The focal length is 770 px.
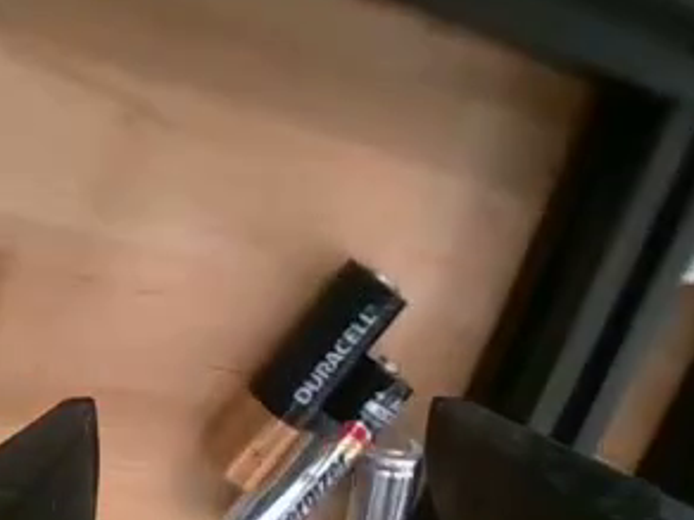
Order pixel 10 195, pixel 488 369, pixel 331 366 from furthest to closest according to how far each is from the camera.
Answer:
1. pixel 488 369
2. pixel 331 366
3. pixel 10 195

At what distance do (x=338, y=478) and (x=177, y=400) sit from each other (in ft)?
0.121

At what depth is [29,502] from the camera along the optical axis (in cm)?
6.8

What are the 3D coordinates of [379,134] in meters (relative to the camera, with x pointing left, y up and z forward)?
(-0.005, 0.023, 0.149)

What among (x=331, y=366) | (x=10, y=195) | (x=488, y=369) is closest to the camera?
(x=10, y=195)

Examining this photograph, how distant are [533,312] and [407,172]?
0.130 feet

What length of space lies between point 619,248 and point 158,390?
3.60 inches

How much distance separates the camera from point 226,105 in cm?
13.7

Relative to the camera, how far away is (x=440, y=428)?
4.07 inches

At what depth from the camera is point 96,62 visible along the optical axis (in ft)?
0.415

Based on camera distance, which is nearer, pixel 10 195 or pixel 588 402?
pixel 10 195

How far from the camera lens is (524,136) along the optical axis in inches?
6.34

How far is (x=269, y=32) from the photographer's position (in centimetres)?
13.6

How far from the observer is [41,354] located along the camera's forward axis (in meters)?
0.137

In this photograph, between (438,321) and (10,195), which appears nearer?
(10,195)

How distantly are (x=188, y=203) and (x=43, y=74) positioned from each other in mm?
34

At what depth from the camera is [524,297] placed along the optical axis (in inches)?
6.76

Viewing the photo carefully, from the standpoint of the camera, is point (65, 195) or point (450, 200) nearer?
point (65, 195)

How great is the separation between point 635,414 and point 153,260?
0.112 metres

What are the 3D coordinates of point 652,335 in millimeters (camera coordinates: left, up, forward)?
(-58, -15, 163)

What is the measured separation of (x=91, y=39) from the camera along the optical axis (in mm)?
125

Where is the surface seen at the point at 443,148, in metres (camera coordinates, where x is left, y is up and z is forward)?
(-0.017, 0.021, 0.155)
